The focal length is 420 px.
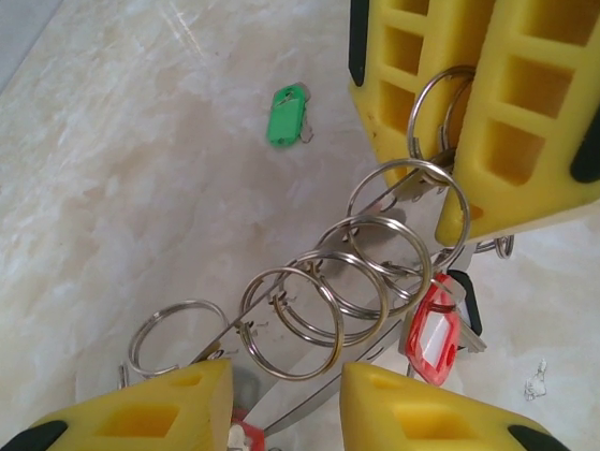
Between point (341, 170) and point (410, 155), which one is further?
point (341, 170)

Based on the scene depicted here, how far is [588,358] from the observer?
171mm

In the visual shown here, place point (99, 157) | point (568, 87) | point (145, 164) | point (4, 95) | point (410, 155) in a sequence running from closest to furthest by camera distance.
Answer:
point (568, 87)
point (410, 155)
point (145, 164)
point (99, 157)
point (4, 95)

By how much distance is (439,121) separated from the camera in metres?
0.086

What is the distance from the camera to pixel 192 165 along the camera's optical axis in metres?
0.289

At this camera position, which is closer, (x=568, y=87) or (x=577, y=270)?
(x=568, y=87)

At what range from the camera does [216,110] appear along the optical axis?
308 mm

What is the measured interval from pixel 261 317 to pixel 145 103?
0.937 feet

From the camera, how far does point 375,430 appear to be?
0.064 m

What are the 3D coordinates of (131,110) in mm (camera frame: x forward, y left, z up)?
(340, 138, 95)

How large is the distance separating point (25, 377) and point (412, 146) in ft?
0.895

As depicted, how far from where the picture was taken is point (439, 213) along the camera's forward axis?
0.096 metres

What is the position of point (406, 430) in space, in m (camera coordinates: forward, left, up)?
(0.073, -0.018, -0.035)

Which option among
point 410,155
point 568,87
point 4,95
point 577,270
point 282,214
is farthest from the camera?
point 4,95

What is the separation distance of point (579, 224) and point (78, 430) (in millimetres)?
211

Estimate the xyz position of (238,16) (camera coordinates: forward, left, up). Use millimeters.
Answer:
(355, 52, 177)

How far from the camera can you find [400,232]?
9.1cm

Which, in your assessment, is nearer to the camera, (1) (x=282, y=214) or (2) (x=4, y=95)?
(1) (x=282, y=214)

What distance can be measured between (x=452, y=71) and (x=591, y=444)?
155 millimetres

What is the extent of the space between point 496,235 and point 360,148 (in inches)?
6.89

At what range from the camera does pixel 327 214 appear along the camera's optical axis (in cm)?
23.8

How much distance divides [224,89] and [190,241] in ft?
0.413

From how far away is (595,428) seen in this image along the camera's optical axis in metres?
0.160
